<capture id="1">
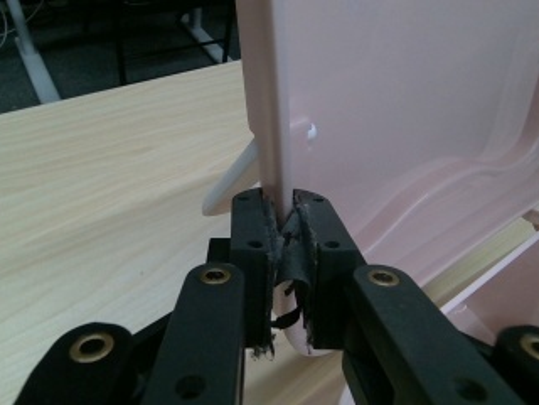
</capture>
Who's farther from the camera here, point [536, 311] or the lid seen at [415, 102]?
Point [536, 311].

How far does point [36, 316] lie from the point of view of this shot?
25.3 centimeters.

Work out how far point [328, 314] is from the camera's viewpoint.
8.1 centimeters.

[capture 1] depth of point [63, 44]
153.2 centimeters.

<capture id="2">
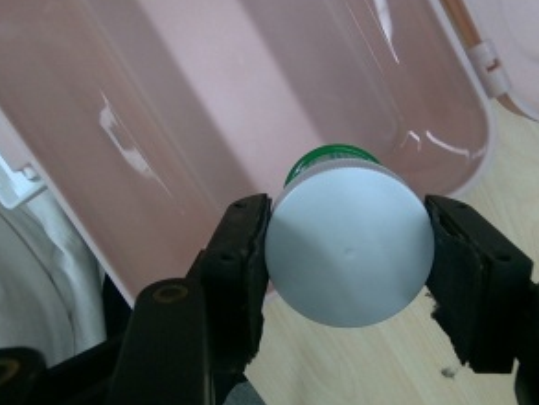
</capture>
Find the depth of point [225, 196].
28.3 centimeters.

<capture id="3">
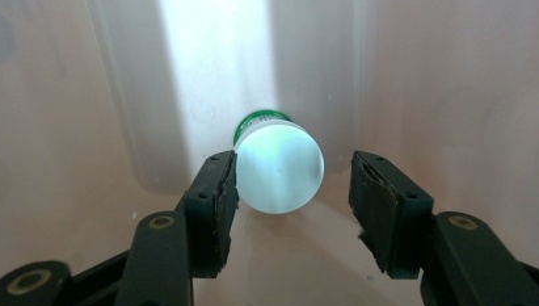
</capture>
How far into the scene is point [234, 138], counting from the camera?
17.0 centimeters.

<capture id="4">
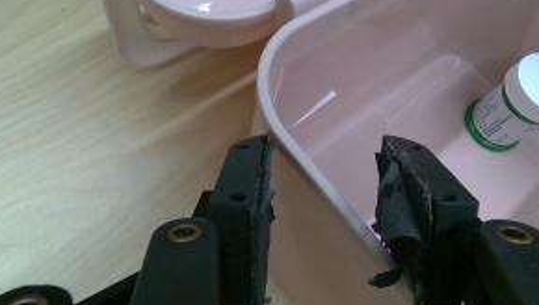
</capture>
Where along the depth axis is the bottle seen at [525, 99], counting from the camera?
21.2 centimeters.

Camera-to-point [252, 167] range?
8.7 centimeters.

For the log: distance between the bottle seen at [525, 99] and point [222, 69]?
17.5 centimeters.

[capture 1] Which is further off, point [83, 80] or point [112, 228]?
Point [83, 80].

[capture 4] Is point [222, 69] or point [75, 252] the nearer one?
Point [75, 252].

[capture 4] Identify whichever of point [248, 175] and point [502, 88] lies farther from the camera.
Point [502, 88].

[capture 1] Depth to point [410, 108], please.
18.2 centimeters.

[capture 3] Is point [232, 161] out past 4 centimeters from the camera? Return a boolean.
True

